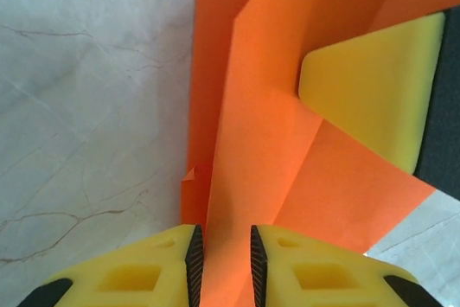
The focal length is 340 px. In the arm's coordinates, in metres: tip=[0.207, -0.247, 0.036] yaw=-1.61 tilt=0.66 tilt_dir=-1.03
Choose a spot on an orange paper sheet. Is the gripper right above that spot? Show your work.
Orange paper sheet: pixel (341, 199)
Where the gripper would land: (206, 227)
Gap right in the image ≈ 0.051 m
Gap up in the image ≈ 0.000 m
Image right, in the arm's axes = (cos(yaw), sin(yaw)) = (cos(-1.61), sin(-1.61)) = (-0.039, -0.999)
Image up, in the arm's axes = (-sin(yaw), cos(yaw)) = (0.999, -0.039)
Move = gap right × image right + gap up × image up = 0.051 × (-0.039, -0.999) + 0.000 × (0.999, -0.039) = (-0.002, -0.051) m
Goal = tip + move = (0.207, -0.247) + (-0.002, -0.051) = (0.205, -0.298) m
Distance to move = √((-0.002)² + (-0.051)²) = 0.051 m
Lined up (within 0.02 m)? 0.051 ≥ 0.02, so no
